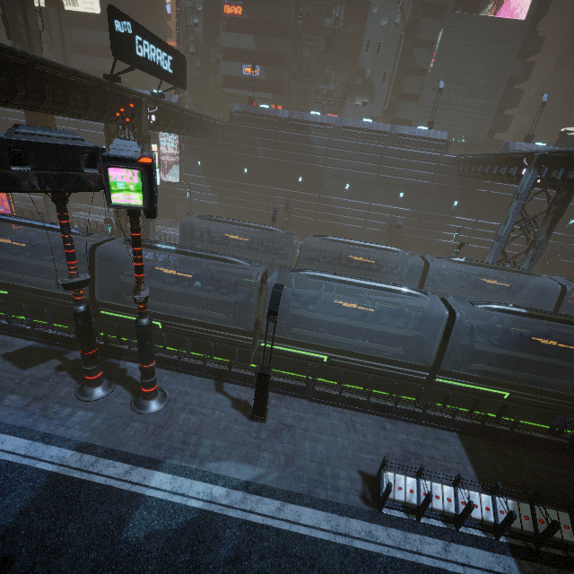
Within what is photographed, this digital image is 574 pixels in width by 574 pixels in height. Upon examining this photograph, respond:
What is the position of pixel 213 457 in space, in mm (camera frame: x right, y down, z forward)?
(-2553, 5967, 10023)

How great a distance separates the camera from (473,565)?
8.23 meters

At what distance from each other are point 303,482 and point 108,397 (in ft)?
27.3

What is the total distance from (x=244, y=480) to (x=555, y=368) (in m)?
16.0

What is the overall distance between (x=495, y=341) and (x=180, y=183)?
115 feet

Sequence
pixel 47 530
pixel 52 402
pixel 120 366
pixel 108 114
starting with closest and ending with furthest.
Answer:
pixel 47 530
pixel 52 402
pixel 120 366
pixel 108 114

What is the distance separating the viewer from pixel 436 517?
358 inches

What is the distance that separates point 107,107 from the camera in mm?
16984

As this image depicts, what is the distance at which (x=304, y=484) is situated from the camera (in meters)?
9.62

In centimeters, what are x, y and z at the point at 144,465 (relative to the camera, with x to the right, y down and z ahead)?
(-471, 589, 950)

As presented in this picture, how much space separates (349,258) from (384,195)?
18.2m

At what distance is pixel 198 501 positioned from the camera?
8.74 metres

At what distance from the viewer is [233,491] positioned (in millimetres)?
9148

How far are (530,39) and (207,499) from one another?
187 ft

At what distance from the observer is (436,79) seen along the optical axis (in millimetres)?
36656

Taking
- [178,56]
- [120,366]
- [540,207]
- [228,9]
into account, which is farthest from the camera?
[228,9]

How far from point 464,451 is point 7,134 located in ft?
60.7

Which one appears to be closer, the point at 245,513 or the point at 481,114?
the point at 245,513

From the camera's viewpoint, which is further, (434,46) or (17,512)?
(434,46)

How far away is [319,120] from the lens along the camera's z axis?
102 ft

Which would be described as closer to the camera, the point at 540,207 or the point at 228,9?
the point at 540,207

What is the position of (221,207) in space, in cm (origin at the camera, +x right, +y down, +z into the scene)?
(-816, -996, 3600)

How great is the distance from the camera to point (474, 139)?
38625 millimetres
